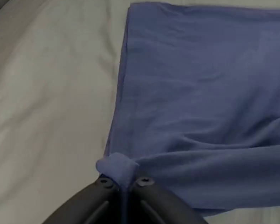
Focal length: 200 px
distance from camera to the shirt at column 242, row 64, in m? approximately 0.264 metres
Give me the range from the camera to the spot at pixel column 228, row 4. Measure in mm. approximately 388 millimetres
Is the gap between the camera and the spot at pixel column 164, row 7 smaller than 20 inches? yep
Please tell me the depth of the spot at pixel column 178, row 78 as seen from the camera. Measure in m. approximately 0.270 metres
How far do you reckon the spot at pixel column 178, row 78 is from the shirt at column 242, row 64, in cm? approximately 9.9 centimetres
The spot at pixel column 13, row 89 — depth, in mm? approximately 296 millimetres
